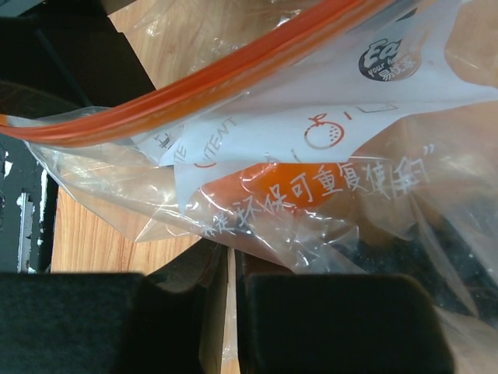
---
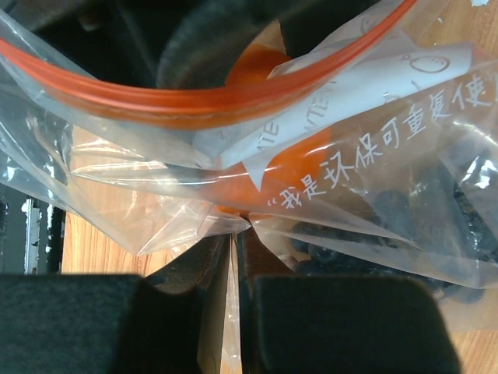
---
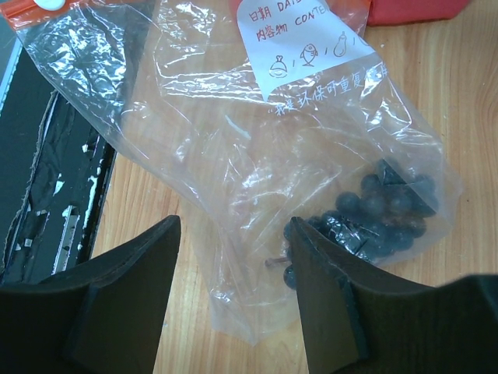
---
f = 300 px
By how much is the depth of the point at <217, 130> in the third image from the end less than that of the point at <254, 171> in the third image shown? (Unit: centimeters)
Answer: 18.8 cm
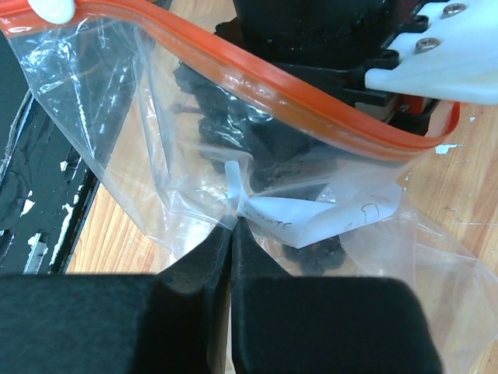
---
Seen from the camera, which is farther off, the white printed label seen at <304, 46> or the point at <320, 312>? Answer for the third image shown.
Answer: The white printed label seen at <304, 46>
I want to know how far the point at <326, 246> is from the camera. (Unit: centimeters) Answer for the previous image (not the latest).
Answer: 10.5 cm
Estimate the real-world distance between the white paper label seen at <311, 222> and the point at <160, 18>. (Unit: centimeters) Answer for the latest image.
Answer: 8.9 cm
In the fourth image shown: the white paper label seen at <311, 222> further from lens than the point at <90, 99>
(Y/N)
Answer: N
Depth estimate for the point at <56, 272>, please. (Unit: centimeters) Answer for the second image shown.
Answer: 23.0 cm
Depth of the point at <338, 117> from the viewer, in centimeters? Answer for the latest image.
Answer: 8.7 cm
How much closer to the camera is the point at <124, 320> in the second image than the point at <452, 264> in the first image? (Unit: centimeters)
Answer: 13.3 cm
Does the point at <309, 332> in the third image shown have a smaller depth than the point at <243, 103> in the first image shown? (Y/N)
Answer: N
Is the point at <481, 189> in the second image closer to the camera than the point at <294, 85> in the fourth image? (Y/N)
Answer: N
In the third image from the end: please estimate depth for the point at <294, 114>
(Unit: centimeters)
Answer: 8.7 cm
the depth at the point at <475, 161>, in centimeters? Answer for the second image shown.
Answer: 15.1 cm
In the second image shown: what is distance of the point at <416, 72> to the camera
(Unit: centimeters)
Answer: 8.2 cm
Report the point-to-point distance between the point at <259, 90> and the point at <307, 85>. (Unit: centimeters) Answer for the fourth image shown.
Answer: 1.4 cm
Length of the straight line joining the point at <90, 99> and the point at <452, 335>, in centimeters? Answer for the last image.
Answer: 31.6 cm
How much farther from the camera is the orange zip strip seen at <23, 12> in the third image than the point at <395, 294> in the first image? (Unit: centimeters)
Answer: 12.3 cm
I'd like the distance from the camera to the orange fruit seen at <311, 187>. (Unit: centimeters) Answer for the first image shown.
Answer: 9.5 cm
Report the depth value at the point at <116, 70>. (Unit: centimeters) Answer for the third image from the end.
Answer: 8.6 cm
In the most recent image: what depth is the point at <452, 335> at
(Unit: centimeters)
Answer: 20.5 cm
